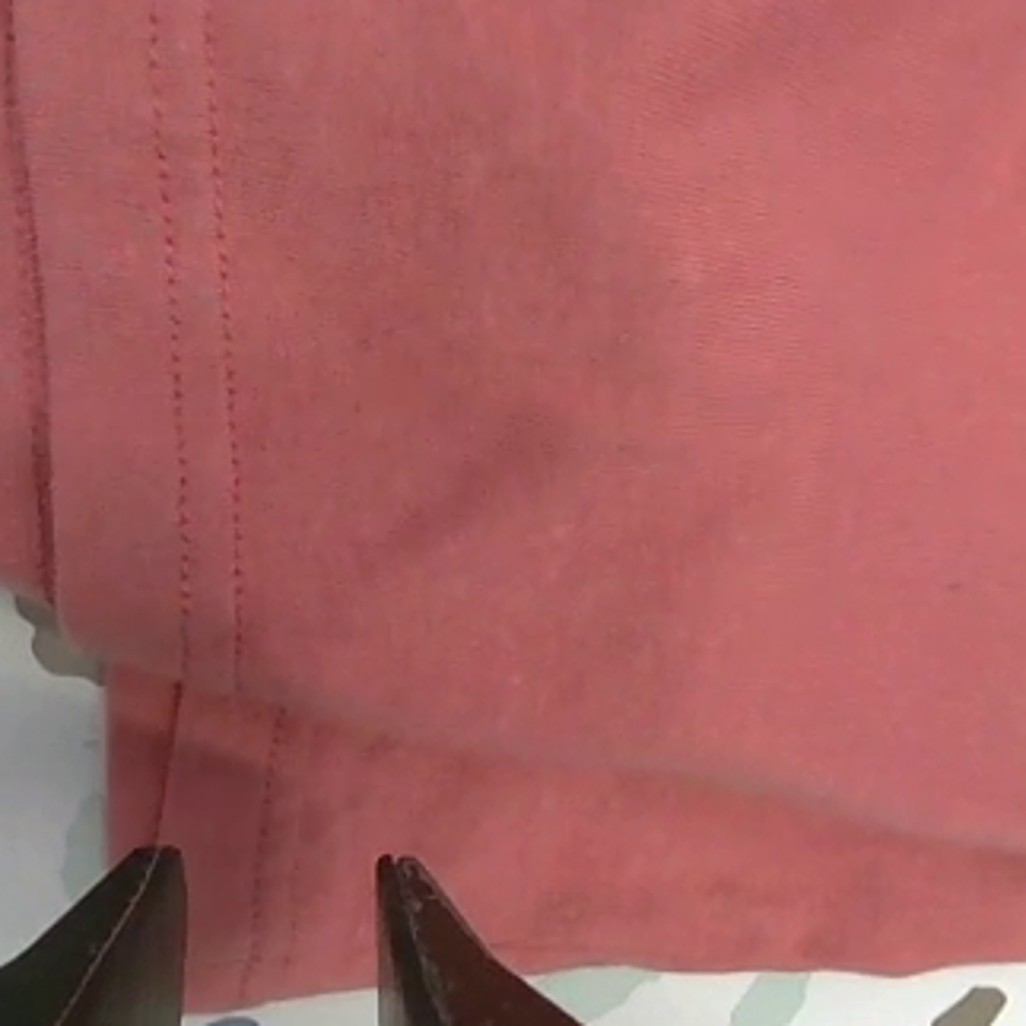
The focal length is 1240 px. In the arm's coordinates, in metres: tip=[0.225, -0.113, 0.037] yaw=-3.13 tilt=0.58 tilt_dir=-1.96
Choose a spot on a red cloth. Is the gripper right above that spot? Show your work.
Red cloth: at (652, 414)
Going straight down, the gripper lands at: (236, 795)
Error right in the picture ≈ 0.058 m
Error up in the picture ≈ 0.051 m
Picture right, in the arm's axes = (cos(yaw), sin(yaw)) = (cos(-3.13), sin(-3.13)) = (-1.000, -0.012)
Picture up, in the arm's axes = (-sin(yaw), cos(yaw)) = (0.012, -1.000)
Move = error right · picture right + error up · picture up = 0.058 · (-1.000, -0.012) + 0.051 · (0.012, -1.000) = (-0.057, -0.052) m
Goal = tip + move = (0.225, -0.113) + (-0.057, -0.052) = (0.168, -0.165) m
Distance to move = √((-0.057)² + (-0.052)²) = 0.077 m
Lined up (within 0.02 m)? 0.077 ≥ 0.02, so no
